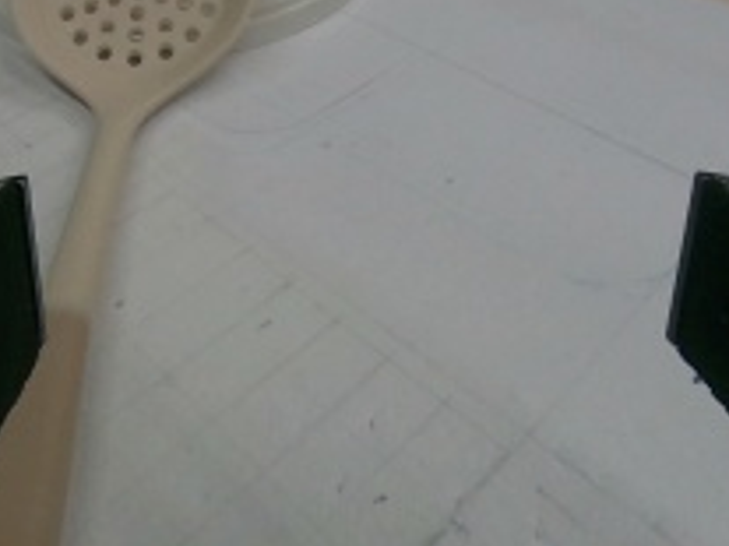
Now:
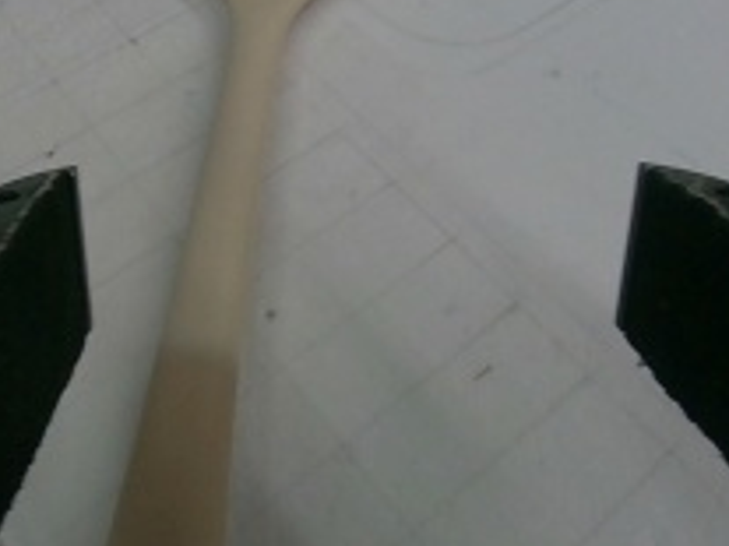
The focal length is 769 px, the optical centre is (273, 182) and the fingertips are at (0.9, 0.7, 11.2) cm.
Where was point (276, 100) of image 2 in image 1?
[127, 174]
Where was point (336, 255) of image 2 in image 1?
[166, 264]
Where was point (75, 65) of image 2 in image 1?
out of view
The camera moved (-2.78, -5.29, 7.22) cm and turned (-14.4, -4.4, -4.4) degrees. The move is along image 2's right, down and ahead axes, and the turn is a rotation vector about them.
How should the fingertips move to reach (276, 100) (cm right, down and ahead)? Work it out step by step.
In image 1: (127, 174)
Lens distortion: small
Corrected for the turn = (127, 174) rotated by (14.4, 4.4, 4.4) degrees = (192, -32)
Disparity in y = -32 - 100 = -132 px
Pixels from centre = -32 - 182 = -214 px
Depth = (focal length * move down - pixels from centre * move ahead) / disparity = (769 * (-5.29) - (-214) * 7.22) / (-132) = (-4068.01 - (-1545.08)) / (-132) = -2522.93 / (-132) = 19.1 cm
Right of the camera = (x - centre x) * depth / focal length = (276 - 273) * 19.1 / 769 = 0.1 cm
Down from the camera = (y - centre y) * depth / focal length = (100 - 182) * 19.1 / 769 = -2.0 cm
From the fingertips = (right, down, depth) - fingertips = (0.1, -2.0, 19.1) - (0.9, 0.7, 11.2) = (-0.8, -2.7, 7.9) cm
Between the fingers? no
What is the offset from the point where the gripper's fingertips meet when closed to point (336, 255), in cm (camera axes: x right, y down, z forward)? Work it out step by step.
In image 1: (166, 264)
Lens distortion: small
Corrected for the turn = (166, 264) rotated by (14.4, 4.4, 4.4) degrees = (227, 64)
Disparity in y = 64 - 255 = -191 px
Pixels from centre = 64 - 182 = -118 px
Depth = (focal length * move down - pixels from centre * move ahead) / disparity = (769 * (-5.29) - (-118) * 7.22) / (-191) = (-4068.01 - (-851.96)) / (-191) = -3216.05 / (-191) = 16.8 cm
Right of the camera = (x - centre x) * depth / focal length = (336 - 273) * 16.8 / 769 = 1.4 cm
Down from the camera = (y - centre y) * depth / focal length = (255 - 182) * 16.8 / 769 = 1.6 cm
From the fingertips = (right, down, depth) - fingertips = (1.4, 1.6, 16.8) - (0.9, 0.7, 11.2) = (0.5, 0.9, 5.6) cm
Between the fingers? no
